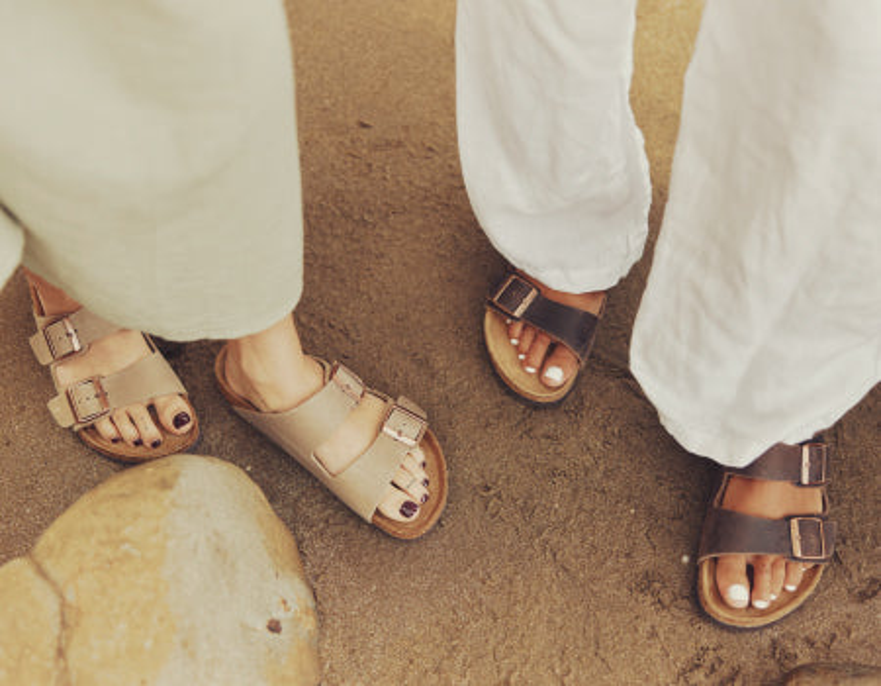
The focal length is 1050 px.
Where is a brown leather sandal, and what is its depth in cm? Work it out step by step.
Position in the image: (370, 461)
Edge pixels: (216, 363), (445, 500)
Size in the image = sqrt((445 - 216)^2 + (500 - 363)^2) = 267 px
Real size: about 22.0 cm
Depth = focal length * real size / size in the image = 1050 * 22.0 / 267 = 86.5 cm
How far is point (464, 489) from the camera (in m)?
0.914
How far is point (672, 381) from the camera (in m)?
0.813
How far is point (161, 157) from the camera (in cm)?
62.5
